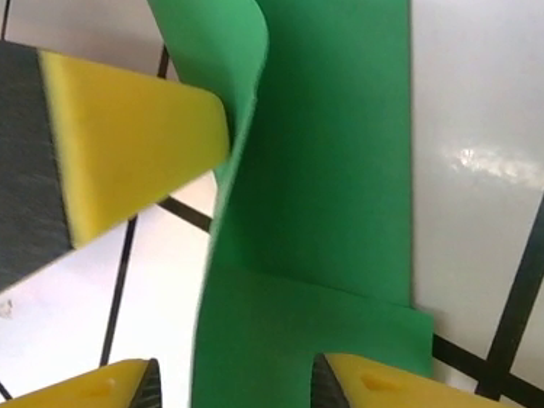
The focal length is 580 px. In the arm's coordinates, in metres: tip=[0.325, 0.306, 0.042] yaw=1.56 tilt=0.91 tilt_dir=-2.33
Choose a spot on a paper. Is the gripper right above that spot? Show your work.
Paper: pixel (321, 156)
Spot straight below the gripper: (335, 356)
Offset right in the image ≈ 0.000 m
Offset up in the image ≈ 0.040 m
Image right, in the arm's axes = (cos(yaw), sin(yaw)) = (cos(1.56), sin(1.56)) = (0.011, 1.000)
Image up, in the arm's axes = (-sin(yaw), cos(yaw)) = (-1.000, 0.011)
Move = offset right × image right + offset up × image up = 0.000 × (0.011, 1.000) + 0.040 × (-1.000, 0.011) = (-0.040, 0.000) m
Target = tip + move = (0.325, 0.306) + (-0.040, 0.000) = (0.285, 0.306) m
Distance to move = √((-0.040)² + 0.000²) = 0.040 m
Lined up (within 0.02 m)? 0.040 ≥ 0.02, so no
